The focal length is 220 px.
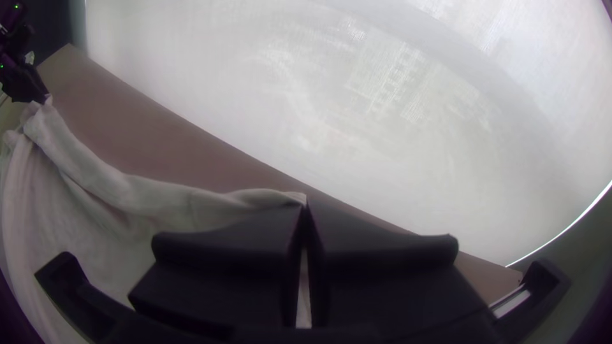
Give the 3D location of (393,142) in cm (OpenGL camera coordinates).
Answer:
(12.6, 0.5, -30.0)

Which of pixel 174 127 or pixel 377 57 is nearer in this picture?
pixel 174 127

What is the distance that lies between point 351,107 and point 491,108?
24.4cm

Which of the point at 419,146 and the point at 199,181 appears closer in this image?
the point at 199,181

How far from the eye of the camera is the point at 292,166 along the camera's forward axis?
0.240 m

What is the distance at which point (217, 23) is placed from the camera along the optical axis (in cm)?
31.4

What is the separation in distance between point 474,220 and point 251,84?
44.0 cm

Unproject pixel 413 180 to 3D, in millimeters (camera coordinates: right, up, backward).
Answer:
(158, -51, -295)

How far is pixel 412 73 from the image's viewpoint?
0.277 meters

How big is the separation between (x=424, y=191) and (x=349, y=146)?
0.453 ft

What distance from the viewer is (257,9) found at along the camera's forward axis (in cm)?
29.3

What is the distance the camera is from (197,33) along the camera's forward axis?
32.1cm

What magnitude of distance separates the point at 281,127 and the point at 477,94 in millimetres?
311

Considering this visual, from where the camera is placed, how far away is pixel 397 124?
0.981 ft

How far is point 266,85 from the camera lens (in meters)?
0.311

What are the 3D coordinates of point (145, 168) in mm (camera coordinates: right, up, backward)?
(-159, -22, -172)

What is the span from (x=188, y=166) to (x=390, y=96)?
27.4cm

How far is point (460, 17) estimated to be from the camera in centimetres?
24.5

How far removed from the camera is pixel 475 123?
0.271 m

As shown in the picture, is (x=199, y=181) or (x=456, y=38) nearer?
(x=199, y=181)

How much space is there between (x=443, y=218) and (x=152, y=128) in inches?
16.78
